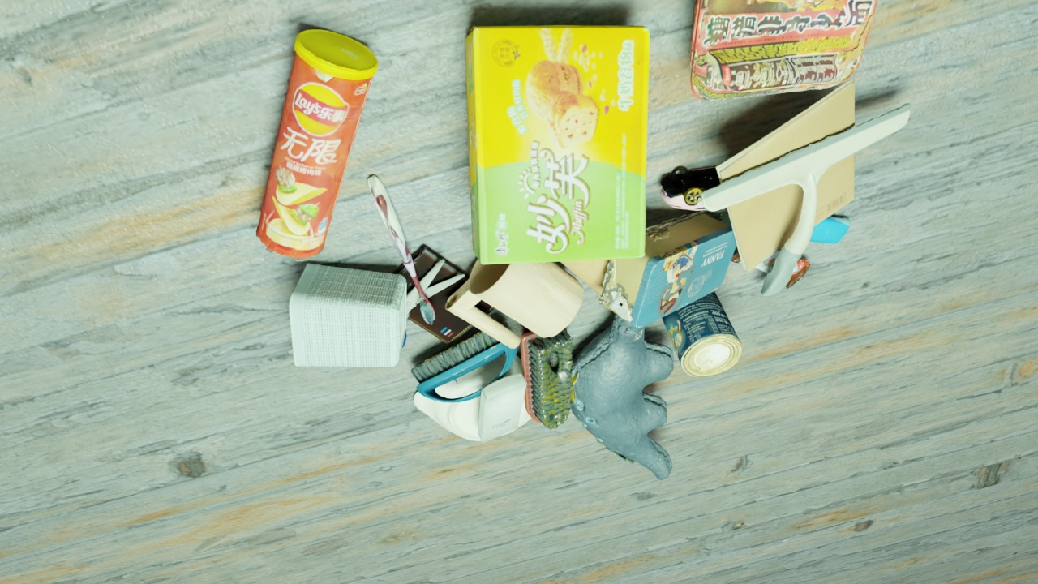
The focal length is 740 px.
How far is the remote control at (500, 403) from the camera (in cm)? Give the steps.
Edge pixels: (504, 377), (504, 435)
True size across the view ~ 7.4 cm
Apparent size = 435 - 377 = 58 px
Distance = focal length * true size / apparent size = 740 * 7.4 / 58 = 94.4 cm
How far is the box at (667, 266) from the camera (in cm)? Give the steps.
Edge pixels: (600, 302), (732, 232)
True size across the view ~ 16.5 cm
Apparent size = sqrt((732 - 600)**2 + (302 - 232)**2) = 149 px
Distance = focal length * true size / apparent size = 740 * 16.5 / 149 = 81.9 cm
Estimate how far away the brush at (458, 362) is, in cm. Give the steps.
Edge pixels: (422, 395), (517, 347)
True size across the view ~ 13.2 cm
Apparent size = sqrt((517 - 422)**2 + (395 - 347)**2) = 106 px
Distance = focal length * true size / apparent size = 740 * 13.2 / 106 = 92.2 cm
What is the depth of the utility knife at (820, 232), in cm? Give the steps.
Edge pixels: (717, 217), (849, 220)
True size across the view ~ 15.7 cm
Apparent size = sqrt((849 - 717)**2 + (220 - 217)**2) = 132 px
Distance = focal length * true size / apparent size = 740 * 15.7 / 132 = 88.0 cm
